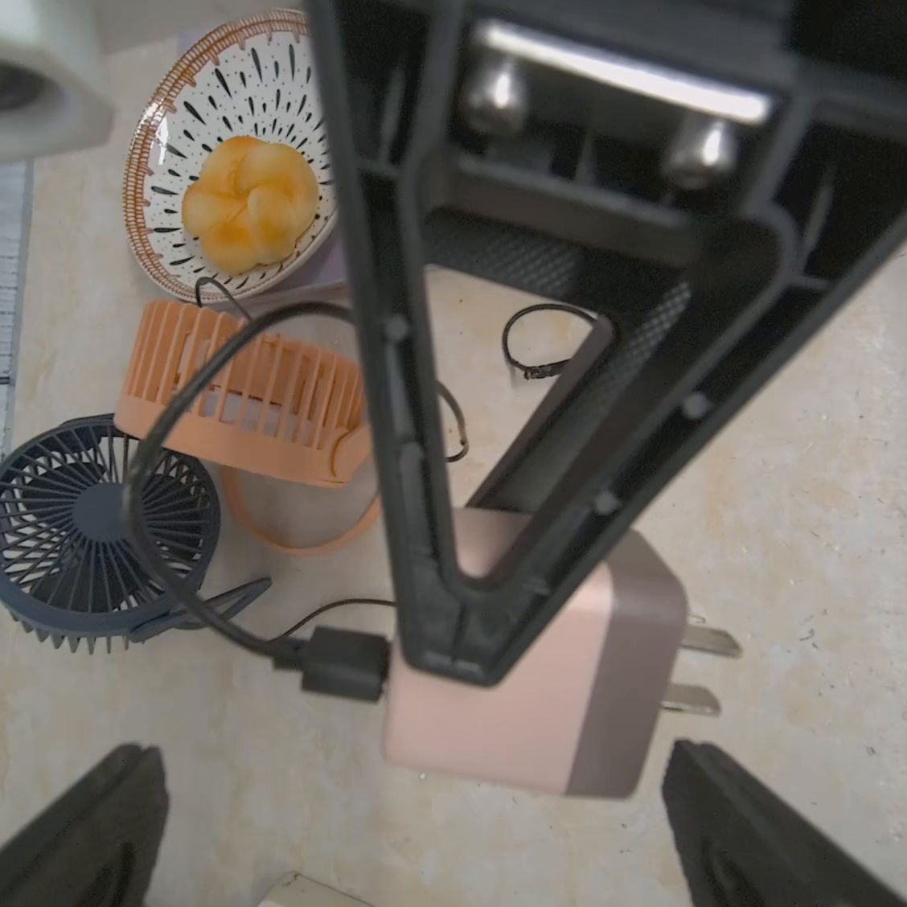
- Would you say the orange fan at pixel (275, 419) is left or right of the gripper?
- left
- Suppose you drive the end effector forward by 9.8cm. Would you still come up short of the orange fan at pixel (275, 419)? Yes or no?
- yes
